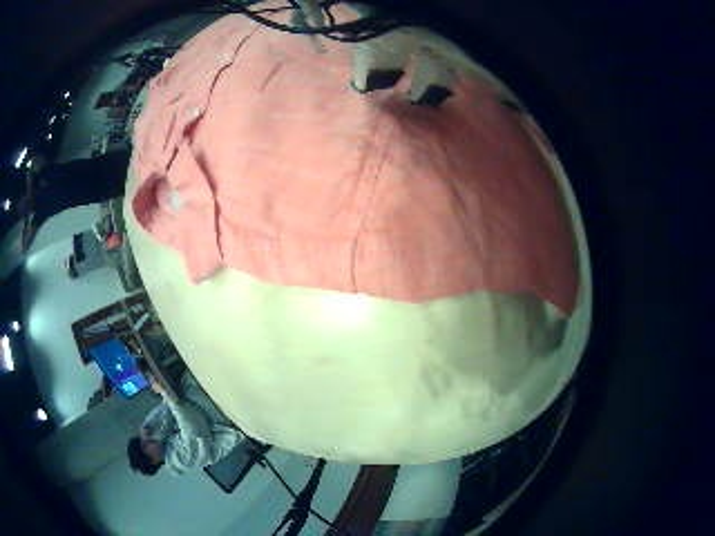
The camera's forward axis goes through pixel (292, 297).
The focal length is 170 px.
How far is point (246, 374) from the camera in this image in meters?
0.18

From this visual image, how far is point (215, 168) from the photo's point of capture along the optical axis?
3.77 inches

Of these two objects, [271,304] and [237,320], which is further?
[237,320]

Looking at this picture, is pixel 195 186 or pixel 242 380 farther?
pixel 242 380

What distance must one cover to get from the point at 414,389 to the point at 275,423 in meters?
0.20

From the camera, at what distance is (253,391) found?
0.641 feet

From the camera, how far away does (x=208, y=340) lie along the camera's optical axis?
0.21 m

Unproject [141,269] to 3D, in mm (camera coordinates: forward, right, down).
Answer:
(316, -364, -69)

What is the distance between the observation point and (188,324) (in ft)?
0.76

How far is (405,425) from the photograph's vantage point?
0.10m

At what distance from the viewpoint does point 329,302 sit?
3.77 inches

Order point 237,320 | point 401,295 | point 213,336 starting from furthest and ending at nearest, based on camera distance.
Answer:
1. point 213,336
2. point 237,320
3. point 401,295

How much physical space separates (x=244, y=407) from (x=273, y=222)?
283 mm

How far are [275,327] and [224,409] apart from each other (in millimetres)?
349

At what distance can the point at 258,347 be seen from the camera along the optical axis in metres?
0.15

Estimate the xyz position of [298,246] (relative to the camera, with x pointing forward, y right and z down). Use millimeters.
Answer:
(86, 3, -27)

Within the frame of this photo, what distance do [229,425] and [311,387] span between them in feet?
3.91

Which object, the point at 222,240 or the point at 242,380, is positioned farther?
the point at 242,380

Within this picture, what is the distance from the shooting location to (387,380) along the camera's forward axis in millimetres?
92

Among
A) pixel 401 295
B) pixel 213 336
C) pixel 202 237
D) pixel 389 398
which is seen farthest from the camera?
pixel 213 336

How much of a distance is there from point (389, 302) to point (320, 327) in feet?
0.15

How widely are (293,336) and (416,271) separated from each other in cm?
8.9

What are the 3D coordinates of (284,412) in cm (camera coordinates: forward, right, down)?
(17.6, -0.8, 13.8)
